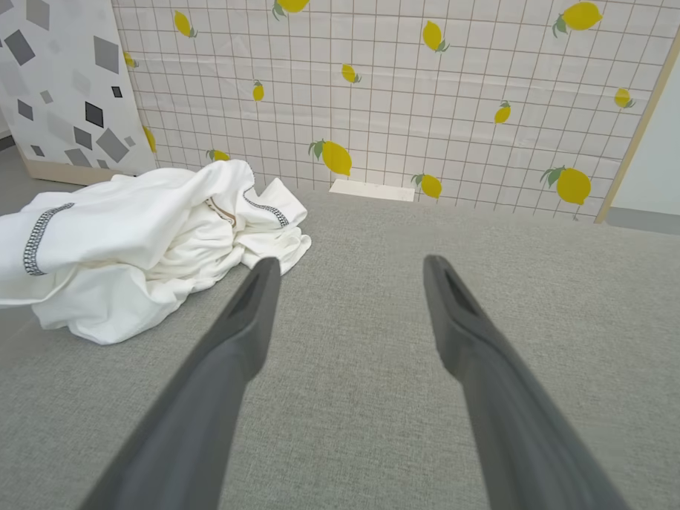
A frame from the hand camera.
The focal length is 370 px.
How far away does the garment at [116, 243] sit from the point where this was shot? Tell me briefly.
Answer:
It's about 241 mm away.
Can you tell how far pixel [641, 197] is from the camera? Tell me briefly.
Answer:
It's 997 mm away.
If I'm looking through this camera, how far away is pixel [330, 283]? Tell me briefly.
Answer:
Close to 318 mm.
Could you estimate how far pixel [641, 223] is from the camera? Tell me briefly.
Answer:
I'd say 1016 mm.
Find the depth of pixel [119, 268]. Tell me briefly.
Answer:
Looks like 254 mm.
